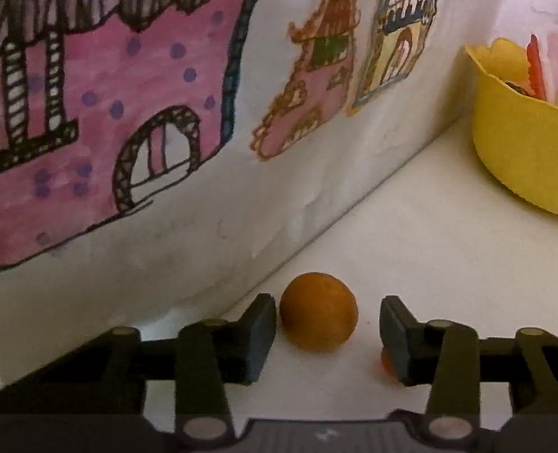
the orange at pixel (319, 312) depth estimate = 15.6 cm
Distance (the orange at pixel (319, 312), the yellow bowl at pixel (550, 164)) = 22.0 cm
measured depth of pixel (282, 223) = 15.8 cm
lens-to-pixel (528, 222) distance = 28.8 cm
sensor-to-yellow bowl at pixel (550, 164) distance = 25.6 cm
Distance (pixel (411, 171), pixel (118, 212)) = 26.3 cm
